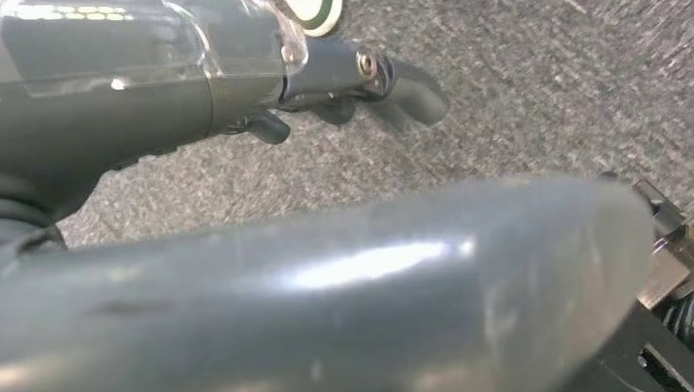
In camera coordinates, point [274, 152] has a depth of 63.6 cm.
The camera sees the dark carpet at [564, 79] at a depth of 46.5 cm.
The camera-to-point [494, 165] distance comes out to 49.8 cm.
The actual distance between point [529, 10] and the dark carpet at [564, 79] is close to 8.7 cm.
